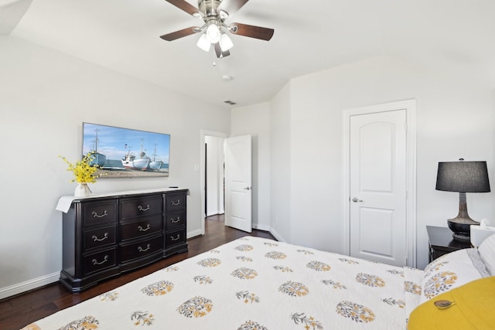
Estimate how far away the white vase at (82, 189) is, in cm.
252.5
